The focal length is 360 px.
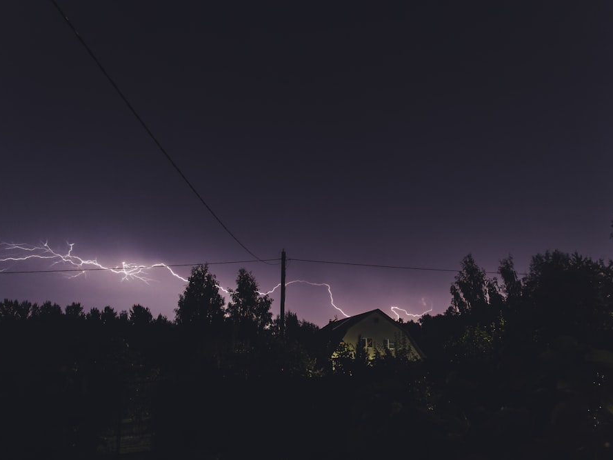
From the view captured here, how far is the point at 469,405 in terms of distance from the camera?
1.87 metres

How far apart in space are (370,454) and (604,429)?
0.89 metres

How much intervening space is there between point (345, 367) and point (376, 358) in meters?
0.63

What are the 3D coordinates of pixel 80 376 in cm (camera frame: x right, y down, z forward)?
(-446, 289, 680)

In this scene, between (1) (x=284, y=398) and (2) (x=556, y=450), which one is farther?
(1) (x=284, y=398)

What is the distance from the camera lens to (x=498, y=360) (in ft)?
7.12

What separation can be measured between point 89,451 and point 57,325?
4101 centimetres

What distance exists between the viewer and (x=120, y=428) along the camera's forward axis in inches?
301

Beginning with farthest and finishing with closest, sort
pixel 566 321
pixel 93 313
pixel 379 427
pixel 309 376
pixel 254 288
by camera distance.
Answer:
pixel 93 313 → pixel 254 288 → pixel 309 376 → pixel 566 321 → pixel 379 427

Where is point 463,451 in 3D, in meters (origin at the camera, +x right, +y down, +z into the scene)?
(0.63, 0.89, 1.45)

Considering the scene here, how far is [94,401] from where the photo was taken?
701cm

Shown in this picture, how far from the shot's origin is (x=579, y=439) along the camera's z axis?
124 cm

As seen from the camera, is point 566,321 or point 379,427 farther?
point 566,321

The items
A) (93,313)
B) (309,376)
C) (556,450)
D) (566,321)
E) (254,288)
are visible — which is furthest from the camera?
(93,313)

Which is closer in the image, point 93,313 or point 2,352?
point 2,352

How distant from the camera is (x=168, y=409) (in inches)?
280

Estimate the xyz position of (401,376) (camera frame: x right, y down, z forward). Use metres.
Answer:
(0.84, 1.30, 3.18)

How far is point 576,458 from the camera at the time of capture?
1262 millimetres

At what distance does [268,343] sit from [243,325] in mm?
26695

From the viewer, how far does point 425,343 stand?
43891 millimetres

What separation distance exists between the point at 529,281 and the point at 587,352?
9.65 meters

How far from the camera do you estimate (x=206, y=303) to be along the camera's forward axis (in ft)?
118

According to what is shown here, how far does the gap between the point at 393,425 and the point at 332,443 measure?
508 cm
